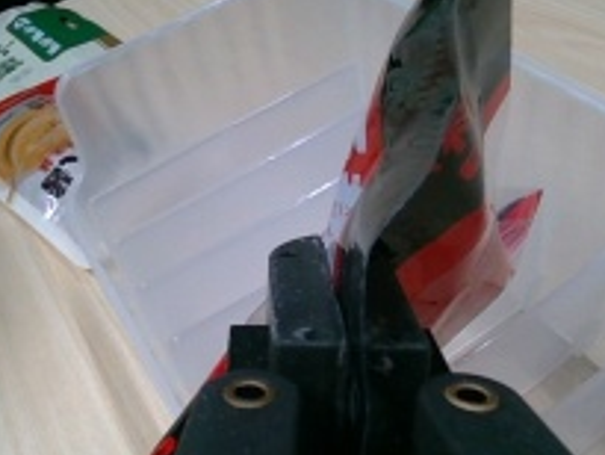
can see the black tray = 0.
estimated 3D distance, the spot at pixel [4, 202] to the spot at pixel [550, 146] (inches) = 10.9
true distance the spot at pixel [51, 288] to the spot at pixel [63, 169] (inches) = 2.7
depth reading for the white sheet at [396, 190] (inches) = White sheet not found.
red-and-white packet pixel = [22, 146]
